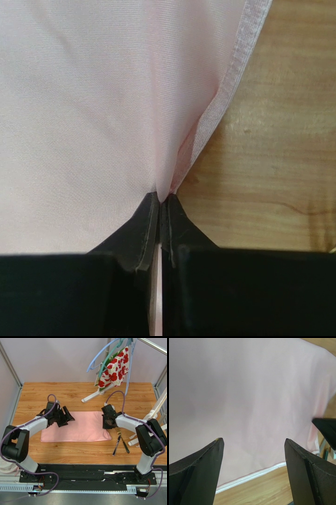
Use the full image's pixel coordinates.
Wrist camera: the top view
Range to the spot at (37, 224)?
0.167 metres

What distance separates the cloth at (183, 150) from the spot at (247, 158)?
0.030 metres

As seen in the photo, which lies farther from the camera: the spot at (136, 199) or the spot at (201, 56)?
the spot at (136, 199)

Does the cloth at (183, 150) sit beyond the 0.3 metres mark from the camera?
no

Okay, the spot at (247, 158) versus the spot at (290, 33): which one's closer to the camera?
the spot at (290, 33)

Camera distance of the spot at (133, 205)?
0.156 metres

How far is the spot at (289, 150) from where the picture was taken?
0.138 metres

